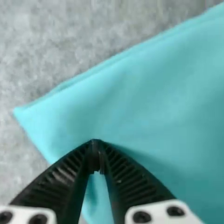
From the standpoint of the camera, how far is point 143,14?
0.377 feet

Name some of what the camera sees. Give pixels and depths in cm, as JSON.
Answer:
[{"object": "teal shirt", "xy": [172, 94], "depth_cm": 11.5}]

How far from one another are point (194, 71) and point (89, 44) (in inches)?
2.26

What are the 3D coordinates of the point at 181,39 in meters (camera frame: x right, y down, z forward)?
(0.036, -0.037, 0.112)

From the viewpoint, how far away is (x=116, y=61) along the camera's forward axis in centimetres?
11.4

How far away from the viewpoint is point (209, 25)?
112 mm

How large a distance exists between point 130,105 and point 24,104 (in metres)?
0.060

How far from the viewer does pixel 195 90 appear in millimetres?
115

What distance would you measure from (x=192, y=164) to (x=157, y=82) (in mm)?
52

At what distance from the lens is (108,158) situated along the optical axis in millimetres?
110

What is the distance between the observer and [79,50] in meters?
0.116

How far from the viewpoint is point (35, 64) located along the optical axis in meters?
0.116

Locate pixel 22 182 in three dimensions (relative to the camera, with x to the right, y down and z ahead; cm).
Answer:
(-5.4, 4.2, 12.7)

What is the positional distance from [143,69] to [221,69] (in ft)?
0.140

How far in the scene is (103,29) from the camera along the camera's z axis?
11.5cm
